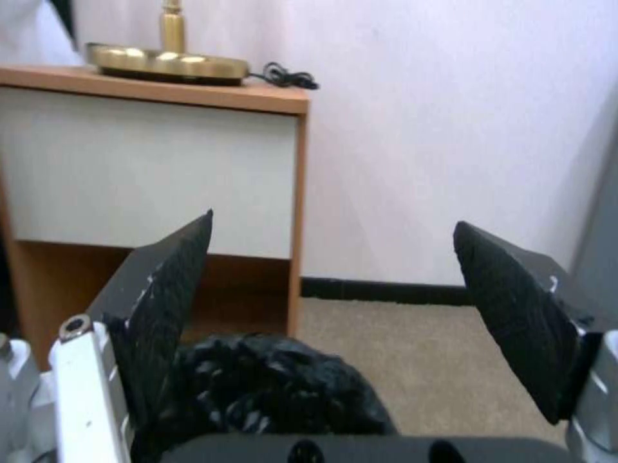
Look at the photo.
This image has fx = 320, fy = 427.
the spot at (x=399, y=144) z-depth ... 0.789 meters
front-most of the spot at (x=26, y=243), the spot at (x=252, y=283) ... the spot at (x=26, y=243)
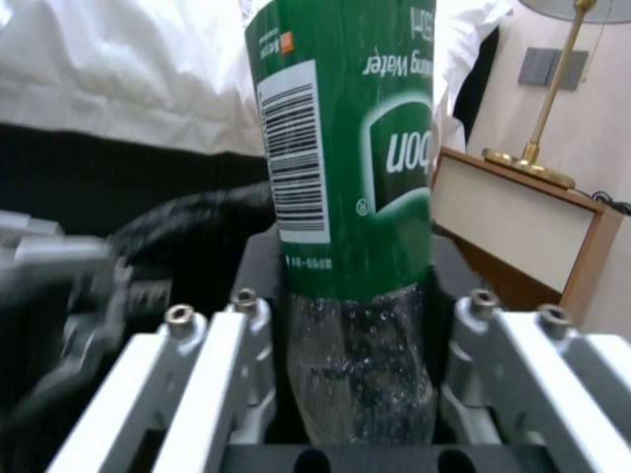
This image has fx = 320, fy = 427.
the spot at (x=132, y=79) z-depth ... 0.429 meters
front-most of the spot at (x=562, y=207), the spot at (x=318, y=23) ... the spot at (x=318, y=23)
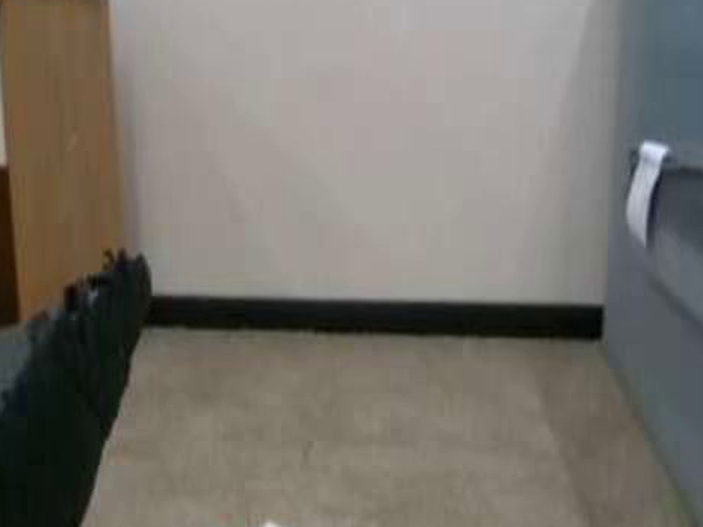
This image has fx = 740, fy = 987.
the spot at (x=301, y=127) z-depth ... 1.261 meters
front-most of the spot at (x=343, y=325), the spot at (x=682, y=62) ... the spot at (x=682, y=62)
